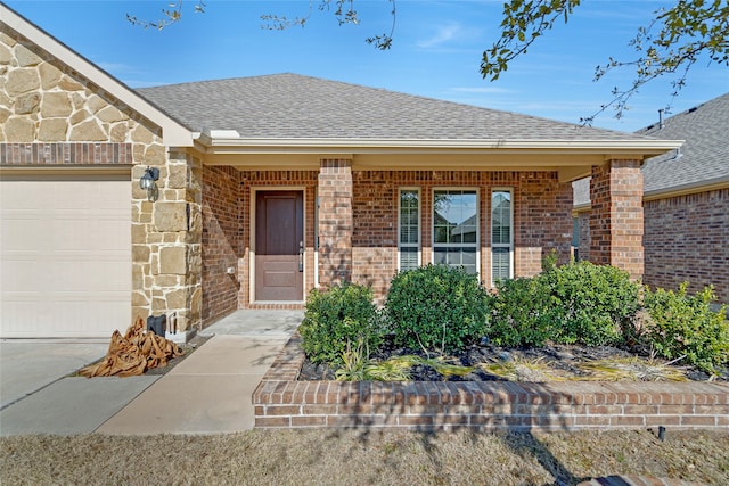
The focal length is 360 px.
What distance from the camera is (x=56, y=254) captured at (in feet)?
16.8

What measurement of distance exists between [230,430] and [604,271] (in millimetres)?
4282

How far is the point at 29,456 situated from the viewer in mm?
2459

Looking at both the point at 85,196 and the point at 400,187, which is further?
the point at 400,187

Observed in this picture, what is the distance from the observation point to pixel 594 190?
5.87 m

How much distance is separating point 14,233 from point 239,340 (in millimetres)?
3566

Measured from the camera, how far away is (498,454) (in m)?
2.46

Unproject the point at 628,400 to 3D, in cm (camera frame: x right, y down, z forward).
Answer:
(201, 120, 273)

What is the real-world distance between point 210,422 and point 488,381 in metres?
2.31

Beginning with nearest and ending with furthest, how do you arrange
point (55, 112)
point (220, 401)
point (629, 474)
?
1. point (629, 474)
2. point (220, 401)
3. point (55, 112)

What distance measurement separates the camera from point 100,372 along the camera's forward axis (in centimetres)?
383

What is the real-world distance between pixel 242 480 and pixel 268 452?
0.29 metres

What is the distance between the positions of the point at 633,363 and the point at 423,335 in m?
2.02

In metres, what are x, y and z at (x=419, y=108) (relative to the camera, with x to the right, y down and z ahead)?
(1.11, -2.69, 7.20)

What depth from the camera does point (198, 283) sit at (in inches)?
213

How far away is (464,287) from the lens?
152 inches

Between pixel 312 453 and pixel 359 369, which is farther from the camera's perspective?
pixel 359 369

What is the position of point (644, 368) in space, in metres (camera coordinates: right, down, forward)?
(2.59, 1.16, 3.32)

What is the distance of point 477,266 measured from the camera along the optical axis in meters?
7.27

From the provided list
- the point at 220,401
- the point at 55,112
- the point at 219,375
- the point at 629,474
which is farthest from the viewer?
the point at 55,112

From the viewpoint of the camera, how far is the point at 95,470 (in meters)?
2.32

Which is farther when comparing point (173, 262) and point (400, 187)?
point (400, 187)

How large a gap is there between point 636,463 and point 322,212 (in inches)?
168
